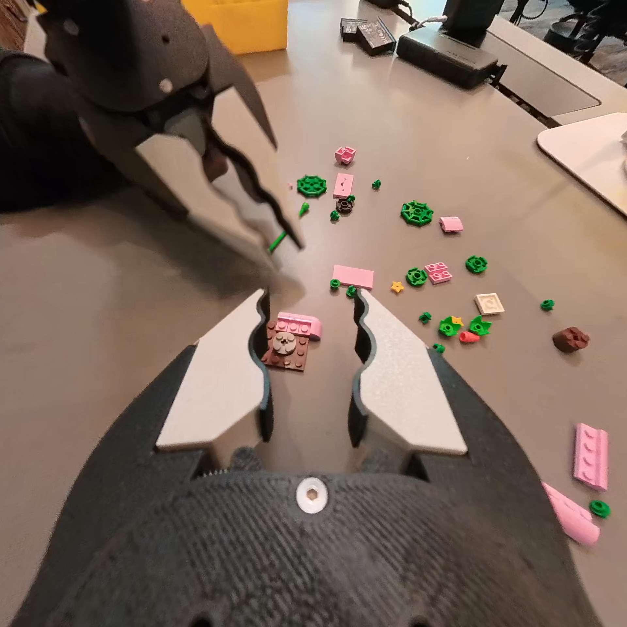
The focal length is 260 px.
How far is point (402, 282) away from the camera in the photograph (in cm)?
21.1

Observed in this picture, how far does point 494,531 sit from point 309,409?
128 millimetres

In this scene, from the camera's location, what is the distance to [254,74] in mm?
355

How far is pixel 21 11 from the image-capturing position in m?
0.994

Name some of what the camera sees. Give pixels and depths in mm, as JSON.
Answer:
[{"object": "yellow box", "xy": [244, 24], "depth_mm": 348}, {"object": "brown plate", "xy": [292, 360], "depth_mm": 177}, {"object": "green stem", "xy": [277, 241], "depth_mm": 222}, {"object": "pink tile", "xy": [353, 276], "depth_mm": 209}, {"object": "pink curved brick", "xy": [299, 326], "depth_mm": 184}, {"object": "white tray", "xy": [590, 159], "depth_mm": 285}]

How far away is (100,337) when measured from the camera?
18.3 cm

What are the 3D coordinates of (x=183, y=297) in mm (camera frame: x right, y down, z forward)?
(-99, -12, 199)

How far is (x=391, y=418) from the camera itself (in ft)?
0.223

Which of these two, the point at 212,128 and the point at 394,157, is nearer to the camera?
the point at 212,128

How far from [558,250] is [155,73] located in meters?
0.321

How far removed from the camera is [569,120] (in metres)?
0.326

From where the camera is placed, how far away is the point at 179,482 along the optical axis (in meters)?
0.055

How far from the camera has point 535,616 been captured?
0.122ft

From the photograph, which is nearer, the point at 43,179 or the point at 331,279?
the point at 331,279

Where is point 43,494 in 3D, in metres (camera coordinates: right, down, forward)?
(-0.146, 0.098, 0.142)

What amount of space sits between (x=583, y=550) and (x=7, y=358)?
0.360m

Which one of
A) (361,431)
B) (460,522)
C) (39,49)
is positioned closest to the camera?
(460,522)

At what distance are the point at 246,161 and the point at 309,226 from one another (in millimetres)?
80
